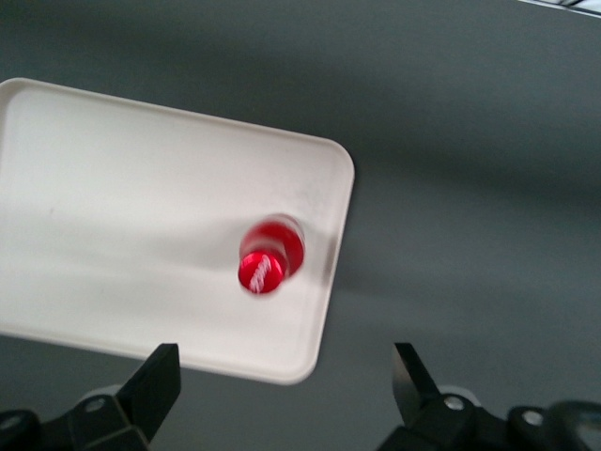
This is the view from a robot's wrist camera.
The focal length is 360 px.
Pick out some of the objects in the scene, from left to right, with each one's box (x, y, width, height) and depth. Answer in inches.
- white tray: [0, 79, 354, 305], 15.1 in
- red bottle: [239, 214, 65, 80], 8.5 in

